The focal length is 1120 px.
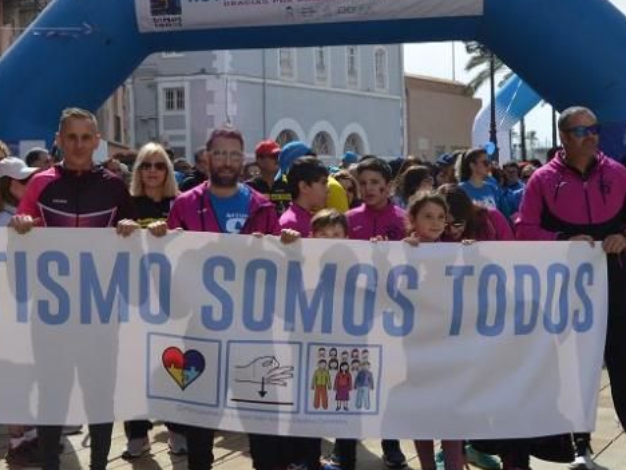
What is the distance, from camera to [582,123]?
607cm

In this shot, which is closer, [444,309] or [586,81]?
[444,309]

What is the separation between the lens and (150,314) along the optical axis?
17.9 ft

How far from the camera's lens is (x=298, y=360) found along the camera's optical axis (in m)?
5.45

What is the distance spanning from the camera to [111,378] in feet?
17.8

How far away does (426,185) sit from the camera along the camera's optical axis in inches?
319

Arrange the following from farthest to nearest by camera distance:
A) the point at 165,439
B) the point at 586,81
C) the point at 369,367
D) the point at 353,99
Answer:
1. the point at 353,99
2. the point at 586,81
3. the point at 165,439
4. the point at 369,367

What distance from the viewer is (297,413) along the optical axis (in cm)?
542

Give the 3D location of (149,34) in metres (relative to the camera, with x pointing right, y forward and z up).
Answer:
(-1.93, 13.14, 2.37)

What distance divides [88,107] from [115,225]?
25.6ft

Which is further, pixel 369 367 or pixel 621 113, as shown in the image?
pixel 621 113

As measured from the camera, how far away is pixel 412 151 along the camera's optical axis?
54.9 meters

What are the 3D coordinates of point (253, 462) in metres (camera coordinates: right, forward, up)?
(-0.30, 5.70, -1.15)

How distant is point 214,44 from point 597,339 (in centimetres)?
865

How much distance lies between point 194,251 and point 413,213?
112 centimetres

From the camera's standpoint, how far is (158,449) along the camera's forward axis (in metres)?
6.93

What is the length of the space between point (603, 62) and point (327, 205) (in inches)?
230

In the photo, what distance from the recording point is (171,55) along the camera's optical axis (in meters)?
43.3

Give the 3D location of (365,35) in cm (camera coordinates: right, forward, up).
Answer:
(61, 1326, 234)

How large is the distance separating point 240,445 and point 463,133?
56.3 meters

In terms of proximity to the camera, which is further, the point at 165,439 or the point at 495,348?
the point at 165,439

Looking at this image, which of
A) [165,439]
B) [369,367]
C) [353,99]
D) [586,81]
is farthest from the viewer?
[353,99]

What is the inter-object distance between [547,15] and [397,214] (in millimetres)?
6872
